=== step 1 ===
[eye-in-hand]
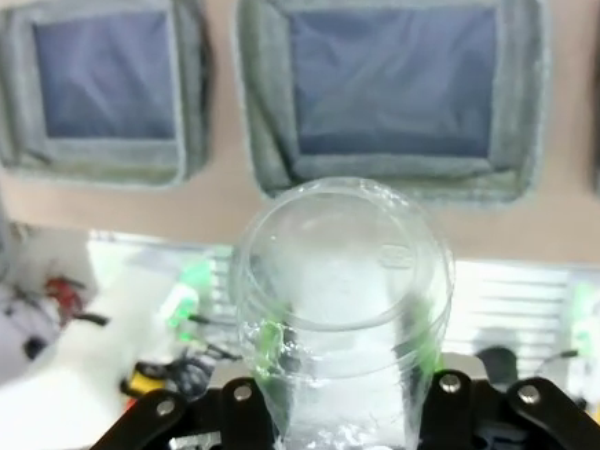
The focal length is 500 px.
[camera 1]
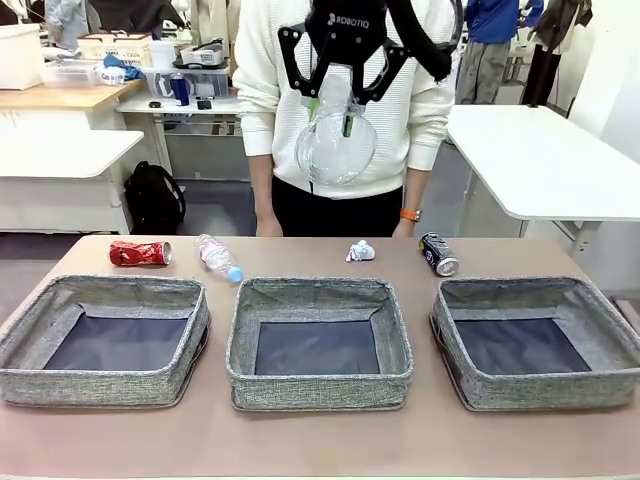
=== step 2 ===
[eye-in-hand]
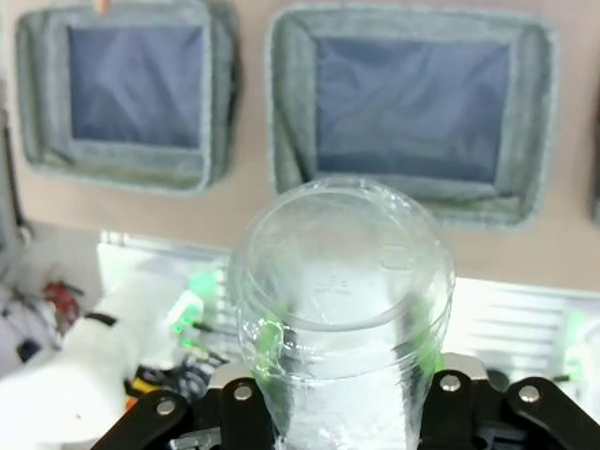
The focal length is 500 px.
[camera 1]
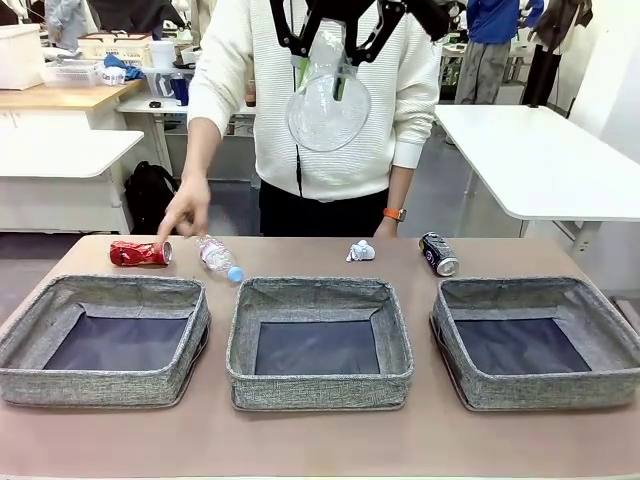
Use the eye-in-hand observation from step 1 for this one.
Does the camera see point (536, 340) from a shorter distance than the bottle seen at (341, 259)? No
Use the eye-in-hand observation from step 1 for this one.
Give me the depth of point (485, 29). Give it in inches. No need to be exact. About 18 inches
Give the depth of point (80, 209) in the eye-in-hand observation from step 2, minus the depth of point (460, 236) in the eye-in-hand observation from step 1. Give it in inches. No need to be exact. 6 inches
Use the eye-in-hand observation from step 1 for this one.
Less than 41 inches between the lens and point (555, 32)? Yes
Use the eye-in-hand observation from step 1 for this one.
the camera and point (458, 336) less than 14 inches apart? No
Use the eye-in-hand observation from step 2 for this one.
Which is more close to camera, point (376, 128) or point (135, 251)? Point (376, 128)
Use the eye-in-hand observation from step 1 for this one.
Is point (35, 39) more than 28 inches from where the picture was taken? No
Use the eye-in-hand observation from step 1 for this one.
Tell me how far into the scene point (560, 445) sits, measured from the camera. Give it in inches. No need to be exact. About 3 inches
